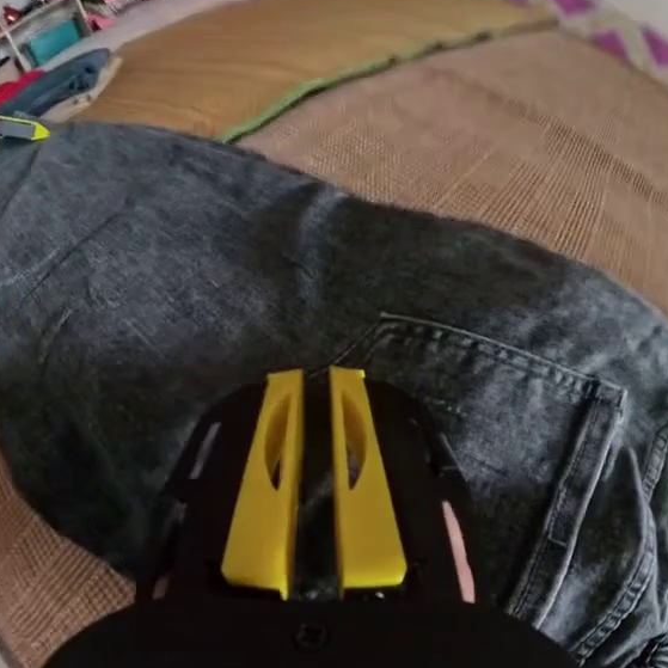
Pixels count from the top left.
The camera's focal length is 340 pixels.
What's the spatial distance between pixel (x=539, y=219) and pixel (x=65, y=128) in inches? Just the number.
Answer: 27.8
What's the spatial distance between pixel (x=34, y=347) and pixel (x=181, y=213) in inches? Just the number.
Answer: 6.8
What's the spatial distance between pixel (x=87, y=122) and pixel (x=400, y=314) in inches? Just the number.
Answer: 23.0
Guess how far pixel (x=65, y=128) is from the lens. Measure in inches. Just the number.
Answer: 16.3
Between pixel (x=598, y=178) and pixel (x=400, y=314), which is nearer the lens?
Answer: pixel (x=400, y=314)
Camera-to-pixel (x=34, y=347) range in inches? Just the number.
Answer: 8.6
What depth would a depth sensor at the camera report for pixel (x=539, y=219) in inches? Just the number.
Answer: 11.0
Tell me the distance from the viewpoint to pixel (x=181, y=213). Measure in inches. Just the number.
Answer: 10.9
